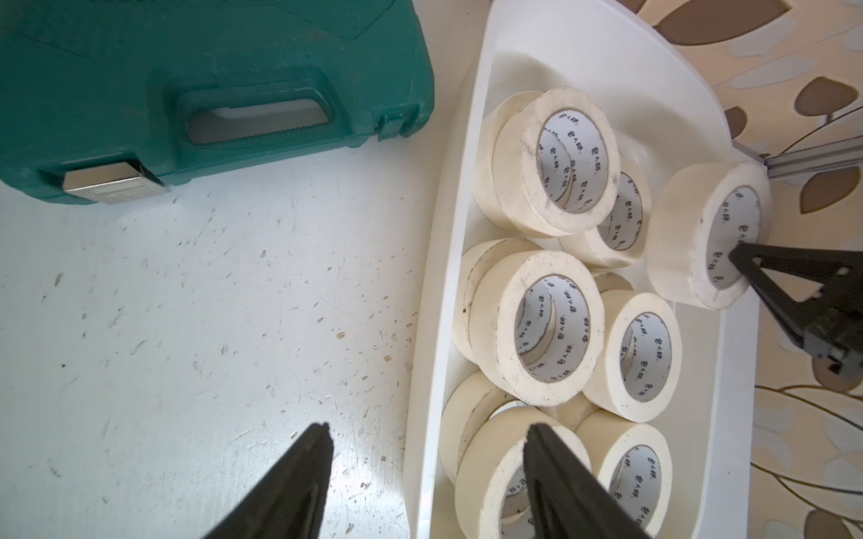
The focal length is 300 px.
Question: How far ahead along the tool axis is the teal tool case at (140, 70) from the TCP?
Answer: I'd say 0.117m.

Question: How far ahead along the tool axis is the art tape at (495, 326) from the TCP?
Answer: I'd say 0.113m.

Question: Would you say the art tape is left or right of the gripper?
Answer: The art tape? right.

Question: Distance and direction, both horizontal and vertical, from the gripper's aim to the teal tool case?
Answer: Translate 0.147m left and 0.103m up.

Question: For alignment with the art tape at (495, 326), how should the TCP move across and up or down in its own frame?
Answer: It's 0.047m right and 0.045m down.

